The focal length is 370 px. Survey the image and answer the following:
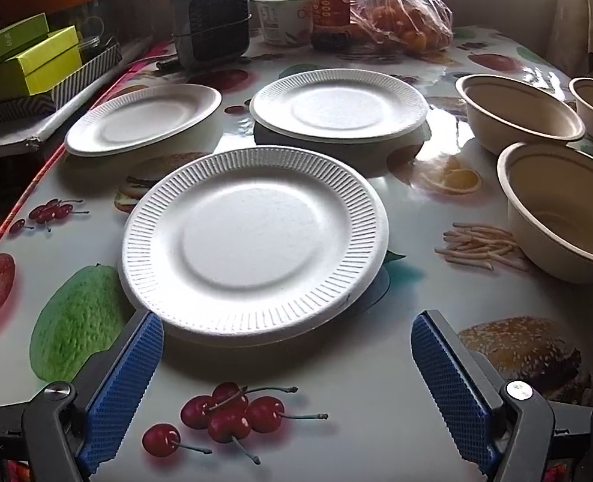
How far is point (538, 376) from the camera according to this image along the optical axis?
15.9cm

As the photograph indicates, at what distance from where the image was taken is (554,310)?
18.5cm

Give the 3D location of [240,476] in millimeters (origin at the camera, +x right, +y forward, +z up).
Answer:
(-24, 140, -106)

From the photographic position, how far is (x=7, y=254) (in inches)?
9.35

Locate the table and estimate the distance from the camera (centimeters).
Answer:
[377,389], 16.7 centimeters

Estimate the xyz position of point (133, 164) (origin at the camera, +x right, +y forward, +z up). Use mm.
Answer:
(-152, 315, 70)

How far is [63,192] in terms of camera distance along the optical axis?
0.291 metres

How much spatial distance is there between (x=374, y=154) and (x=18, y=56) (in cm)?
53.2

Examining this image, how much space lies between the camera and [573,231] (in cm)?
22.9

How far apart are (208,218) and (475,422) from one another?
0.220 meters

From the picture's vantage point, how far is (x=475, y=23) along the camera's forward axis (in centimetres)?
67.5

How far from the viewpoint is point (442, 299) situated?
0.659 ft

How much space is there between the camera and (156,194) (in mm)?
262

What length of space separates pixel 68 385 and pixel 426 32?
2.002ft

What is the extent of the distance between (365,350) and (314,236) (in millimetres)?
85

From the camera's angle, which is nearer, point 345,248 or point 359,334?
point 359,334

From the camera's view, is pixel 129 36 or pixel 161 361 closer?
pixel 161 361

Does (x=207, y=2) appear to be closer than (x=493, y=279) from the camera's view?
No
